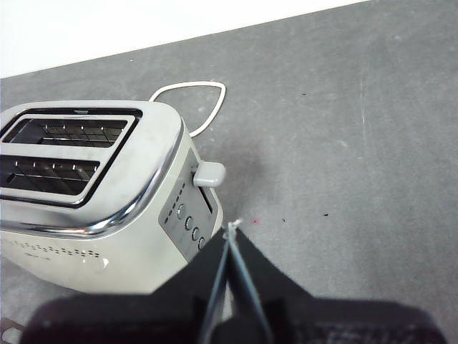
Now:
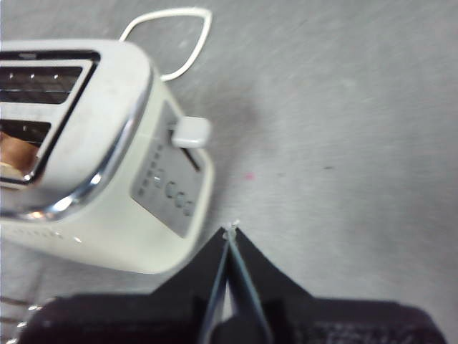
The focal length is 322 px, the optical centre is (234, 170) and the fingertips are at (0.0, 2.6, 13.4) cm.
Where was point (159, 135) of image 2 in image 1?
[183, 175]
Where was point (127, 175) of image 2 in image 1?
[158, 205]
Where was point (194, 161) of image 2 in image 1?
[208, 202]
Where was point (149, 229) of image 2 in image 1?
[169, 257]
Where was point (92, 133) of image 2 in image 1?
[134, 169]
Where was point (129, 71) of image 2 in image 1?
[165, 124]
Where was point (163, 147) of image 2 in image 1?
[186, 186]
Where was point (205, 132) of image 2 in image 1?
[221, 174]
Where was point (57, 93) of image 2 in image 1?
[100, 142]
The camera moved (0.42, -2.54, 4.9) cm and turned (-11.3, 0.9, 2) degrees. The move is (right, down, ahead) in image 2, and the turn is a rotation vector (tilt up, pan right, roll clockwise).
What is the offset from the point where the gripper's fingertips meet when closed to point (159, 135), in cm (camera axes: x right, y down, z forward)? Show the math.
In image 1: (183, 175)
Lens distortion: small
With the camera's turn undone = (183, 175) rotated by (11.3, -0.9, -2) degrees = (176, 113)
Shift in y = 113 − 135 = -22 px
Pixels from centre = 113 − 170 = -57 px
Depth = (focal length × move down − pixels from centre × move ahead) ÷ shift = (322 × (-2.54) − (-57) × 4.9) ÷ (-22) = (-817.88 − (-279.3)) ÷ (-22) = -538.58 ÷ (-22) = 24.5 cm
Right of the camera = (x − centre x) × depth ÷ focal length = (159 − 234) × 24.5 ÷ 322 = -5.7 cm
Down from the camera = (y − centre y) × depth ÷ focal length = (135 − 170) × 24.5 ÷ 322 = -2.7 cm
Offset = (right, down, depth) − fingertips = (-5.7, -2.7, 24.5) − (0.0, 2.6, 13.4) = (-5.7, -5.3, 11.1) cm
Is that point where the fingertips would close? no
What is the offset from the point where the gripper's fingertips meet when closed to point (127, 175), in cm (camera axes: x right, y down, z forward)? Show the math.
In image 1: (158, 205)
Lens distortion: small
With the camera's turn undone = (158, 205) rotated by (11.3, -0.9, -2) degrees = (153, 144)
Shift in y = 144 − 175 = -31 px
Pixels from centre = 144 − 170 = -26 px
Depth = (focal length × move down − pixels from centre × move ahead) ÷ shift = (322 × (-2.54) − (-26) × 4.9) ÷ (-31) = (-817.88 − (-127.4)) ÷ (-31) = -690.48 ÷ (-31) = 22.3 cm
Right of the camera = (x − centre x) × depth ÷ focal length = (127 − 234) × 22.3 ÷ 322 = -7.4 cm
Down from the camera = (y − centre y) × depth ÷ focal length = (175 − 170) × 22.3 ÷ 322 = 0.3 cm
Offset = (right, down, depth) − fingertips = (-7.4, 0.3, 22.3) − (0.0, 2.6, 13.4) = (-7.4, -2.3, 8.9) cm
Is that point where the fingertips would close? no
